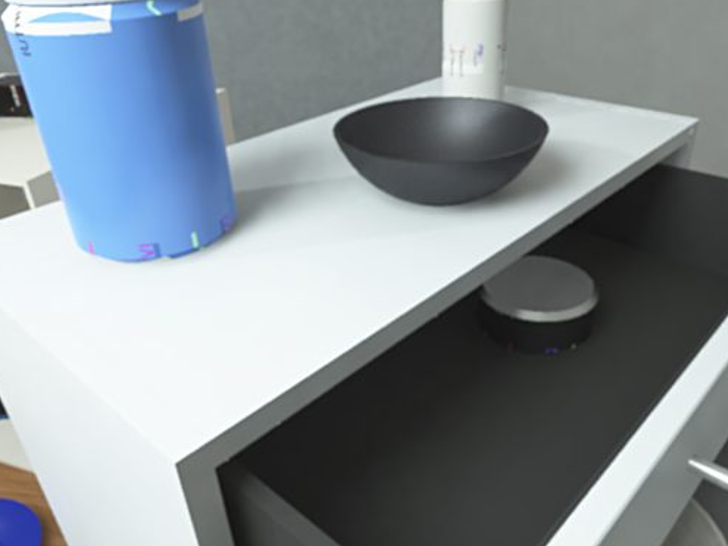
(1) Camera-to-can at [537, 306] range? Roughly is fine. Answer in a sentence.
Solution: Its depth is about 423 mm.
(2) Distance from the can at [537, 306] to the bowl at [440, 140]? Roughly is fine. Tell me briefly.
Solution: Looks like 132 mm.
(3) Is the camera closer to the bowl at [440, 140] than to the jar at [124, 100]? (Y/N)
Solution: N
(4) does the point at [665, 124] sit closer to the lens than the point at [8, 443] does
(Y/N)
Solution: Y
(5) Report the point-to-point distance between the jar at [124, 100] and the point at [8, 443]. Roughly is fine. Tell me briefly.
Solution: 773 mm or so.
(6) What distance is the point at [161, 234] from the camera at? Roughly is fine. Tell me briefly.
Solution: About 331 mm.
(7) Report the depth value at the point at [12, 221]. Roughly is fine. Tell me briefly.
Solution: Estimated at 399 mm.
